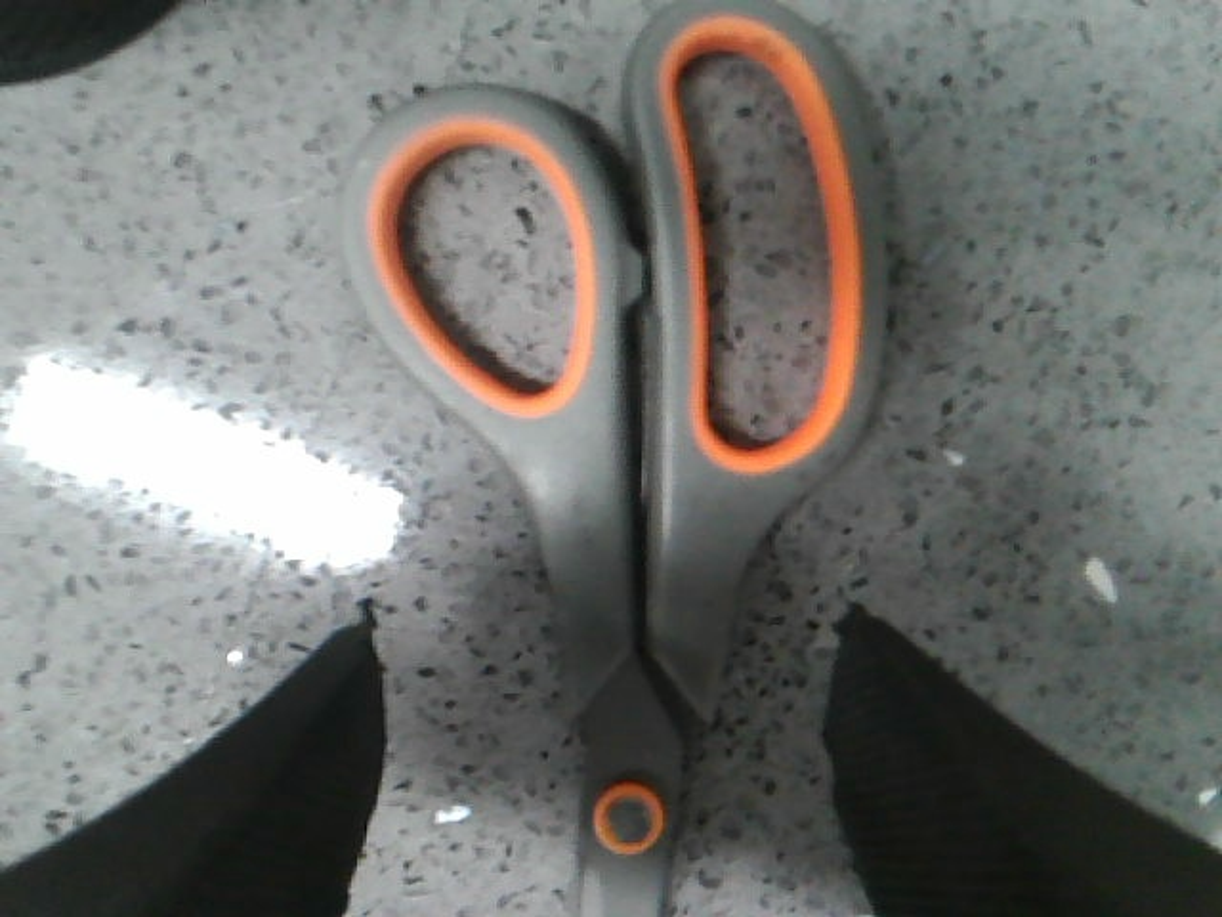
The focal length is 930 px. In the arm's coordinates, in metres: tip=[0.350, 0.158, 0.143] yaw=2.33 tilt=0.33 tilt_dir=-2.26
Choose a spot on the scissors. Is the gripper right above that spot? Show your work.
Scissors: at (652, 526)
Going straight down, the gripper lands at: (627, 652)
Error right in the image ~ 0.004 m
Error up in the image ~ 0.018 m
Image right, in the arm's axes = (cos(yaw), sin(yaw)) = (cos(2.33), sin(2.33)) = (-0.688, 0.725)
Image up, in the arm's axes = (-sin(yaw), cos(yaw)) = (-0.725, -0.688)
Move = error right * image right + error up * image up = 0.004 * (-0.688, 0.725) + 0.018 * (-0.725, -0.688) = (-0.016, -0.009) m
New position = tip + move = (0.350, 0.158) + (-0.016, -0.009) = (0.334, 0.149) m
Length of the move = sqrt((-0.016)**2 + (-0.009)**2) = 0.018 m
Lined up (within 0.02 m)? 0.018 < 0.02, so yes
